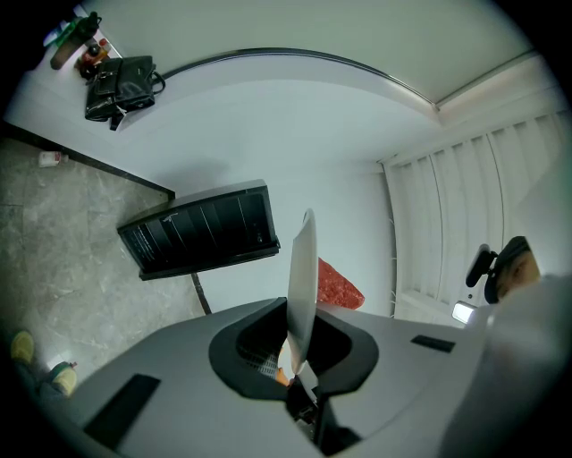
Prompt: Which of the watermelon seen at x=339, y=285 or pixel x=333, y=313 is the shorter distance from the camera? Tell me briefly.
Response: pixel x=333, y=313

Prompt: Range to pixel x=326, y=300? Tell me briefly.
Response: Roughly 0.110m.

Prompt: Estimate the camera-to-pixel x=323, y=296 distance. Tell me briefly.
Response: It's 0.111m away.

